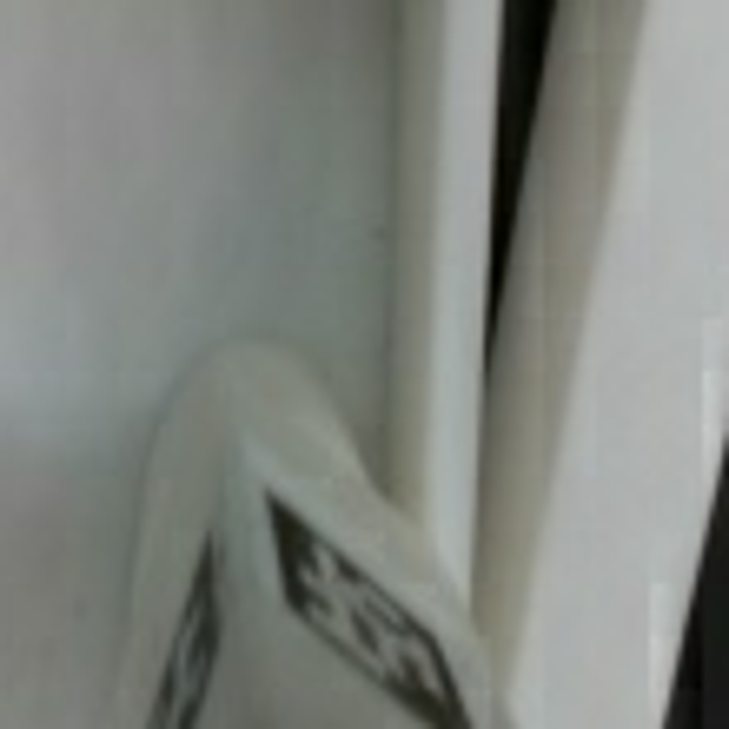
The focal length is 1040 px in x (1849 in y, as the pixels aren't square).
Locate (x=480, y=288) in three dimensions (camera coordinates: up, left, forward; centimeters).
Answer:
(0.5, -1.4, 12.9)

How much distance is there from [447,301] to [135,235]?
0.045 metres

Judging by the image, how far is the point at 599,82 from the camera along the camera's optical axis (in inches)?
5.27

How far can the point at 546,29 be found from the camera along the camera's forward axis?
154 mm

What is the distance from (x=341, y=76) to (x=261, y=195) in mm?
14

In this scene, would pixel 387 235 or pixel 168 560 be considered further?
pixel 387 235

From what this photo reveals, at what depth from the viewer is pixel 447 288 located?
0.421 ft

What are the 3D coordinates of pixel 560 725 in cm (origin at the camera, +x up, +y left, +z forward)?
(-2.7, -2.5, 13.7)

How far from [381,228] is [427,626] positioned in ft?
0.170

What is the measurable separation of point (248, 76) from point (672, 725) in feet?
0.293

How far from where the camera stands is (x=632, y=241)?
0.131 meters

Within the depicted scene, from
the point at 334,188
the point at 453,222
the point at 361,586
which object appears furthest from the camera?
the point at 334,188

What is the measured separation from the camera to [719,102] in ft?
0.427

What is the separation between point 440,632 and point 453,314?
0.029 meters

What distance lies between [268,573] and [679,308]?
0.067 m

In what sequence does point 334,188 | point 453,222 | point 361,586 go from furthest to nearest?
point 334,188 → point 453,222 → point 361,586

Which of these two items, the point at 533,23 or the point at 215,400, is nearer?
the point at 215,400

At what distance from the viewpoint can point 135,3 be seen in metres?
0.141

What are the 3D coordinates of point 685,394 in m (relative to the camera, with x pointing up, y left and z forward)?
(-0.002, -0.040, 0.134)

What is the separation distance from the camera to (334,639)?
8.5cm

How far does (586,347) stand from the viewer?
0.132 m

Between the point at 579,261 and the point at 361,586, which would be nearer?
the point at 361,586

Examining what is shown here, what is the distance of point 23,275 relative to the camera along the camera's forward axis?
14.3 centimetres
